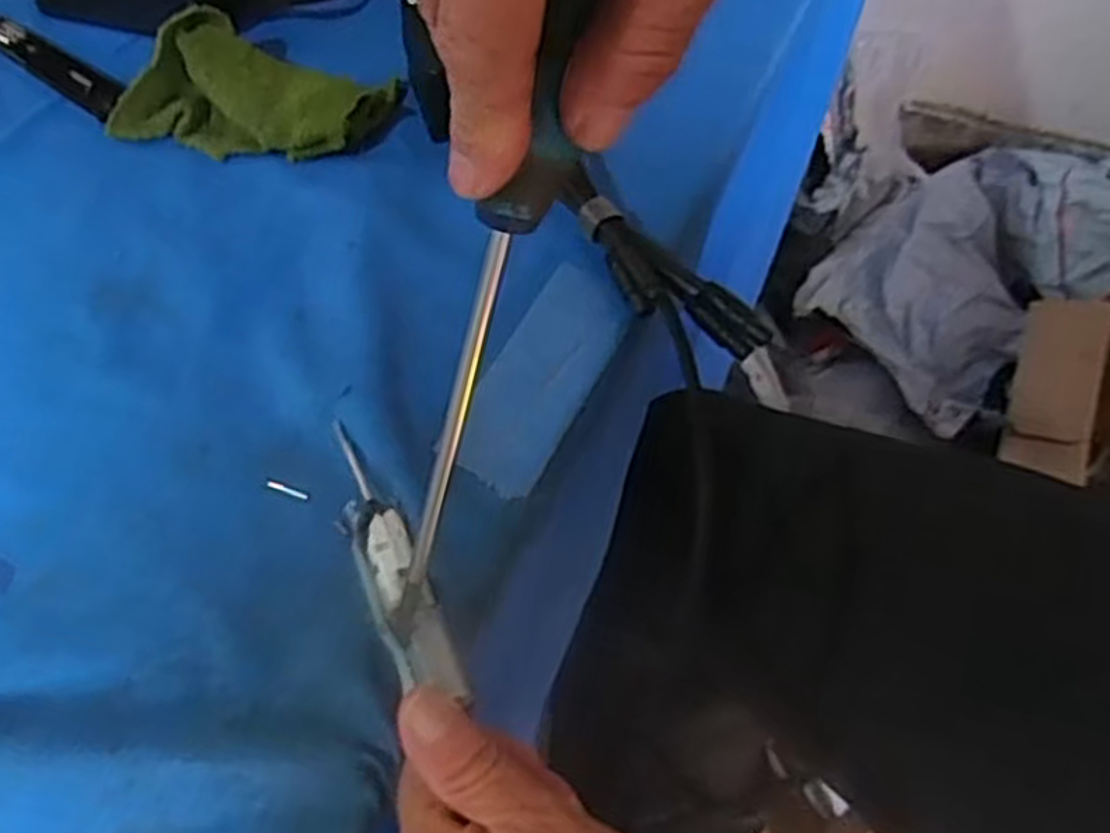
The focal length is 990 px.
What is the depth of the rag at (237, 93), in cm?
50.5
